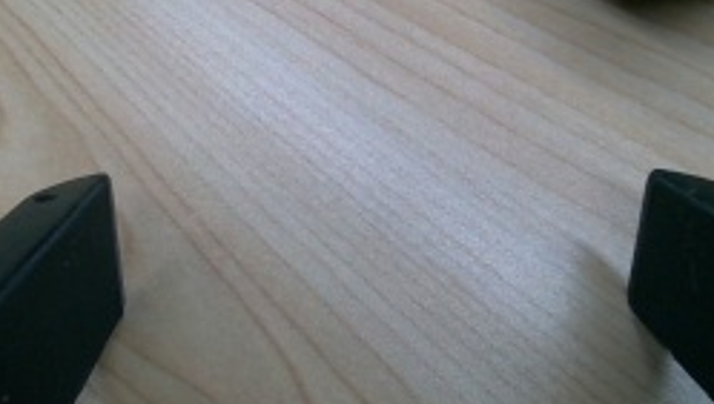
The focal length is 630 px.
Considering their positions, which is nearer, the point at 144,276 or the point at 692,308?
the point at 692,308

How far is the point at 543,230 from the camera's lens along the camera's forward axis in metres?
0.11

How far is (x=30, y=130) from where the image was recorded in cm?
11.3

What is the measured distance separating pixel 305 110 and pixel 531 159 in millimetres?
43

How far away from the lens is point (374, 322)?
0.336 feet

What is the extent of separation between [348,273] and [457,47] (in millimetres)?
53

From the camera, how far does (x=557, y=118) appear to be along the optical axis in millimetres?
120

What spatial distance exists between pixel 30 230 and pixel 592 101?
101mm

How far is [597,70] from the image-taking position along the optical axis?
0.413ft

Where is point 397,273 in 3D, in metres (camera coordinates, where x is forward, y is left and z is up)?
(0.106, -0.006, -0.012)

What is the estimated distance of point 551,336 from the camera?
0.339 feet

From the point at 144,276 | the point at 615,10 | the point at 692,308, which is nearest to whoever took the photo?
the point at 692,308

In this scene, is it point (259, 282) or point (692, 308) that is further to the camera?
point (259, 282)

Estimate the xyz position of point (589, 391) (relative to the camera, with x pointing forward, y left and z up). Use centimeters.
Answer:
(10.0, -3.6, -2.9)

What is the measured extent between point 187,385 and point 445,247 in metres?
0.05

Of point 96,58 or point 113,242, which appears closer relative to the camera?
point 113,242

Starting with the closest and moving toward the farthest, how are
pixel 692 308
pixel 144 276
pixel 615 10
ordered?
pixel 692 308
pixel 144 276
pixel 615 10

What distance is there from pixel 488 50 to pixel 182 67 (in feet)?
0.20

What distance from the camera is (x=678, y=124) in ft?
0.40

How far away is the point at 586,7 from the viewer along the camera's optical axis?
13.3 centimetres

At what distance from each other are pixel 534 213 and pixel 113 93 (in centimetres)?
8.2

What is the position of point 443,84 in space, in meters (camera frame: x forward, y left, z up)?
(0.122, -0.017, 0.023)

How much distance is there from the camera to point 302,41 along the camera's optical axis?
125 mm
